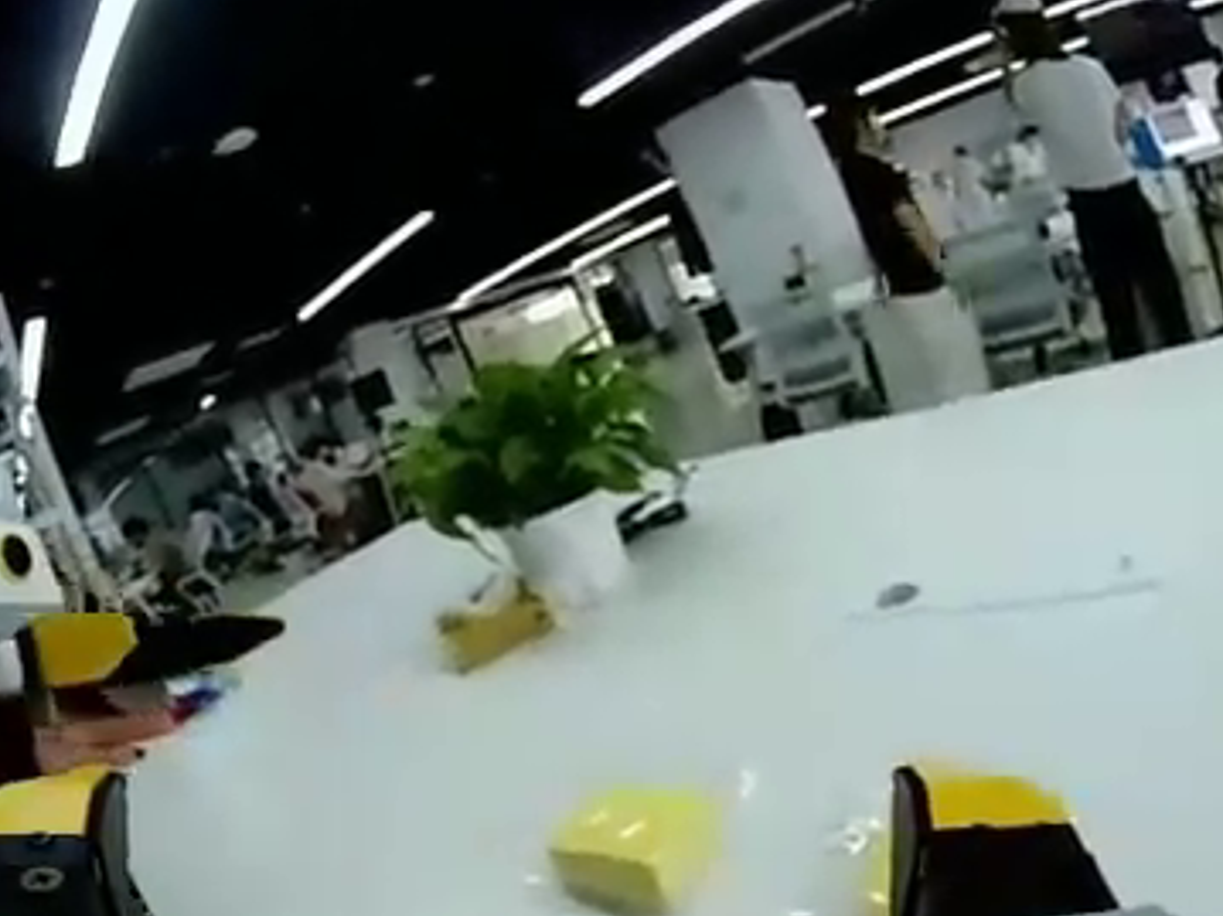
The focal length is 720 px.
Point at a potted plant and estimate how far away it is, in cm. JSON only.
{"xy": [522, 461], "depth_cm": 80.2}
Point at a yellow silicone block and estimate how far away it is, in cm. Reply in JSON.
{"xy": [628, 853], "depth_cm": 35.8}
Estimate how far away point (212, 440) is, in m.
5.594
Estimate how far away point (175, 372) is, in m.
5.448
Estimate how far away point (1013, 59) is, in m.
1.832
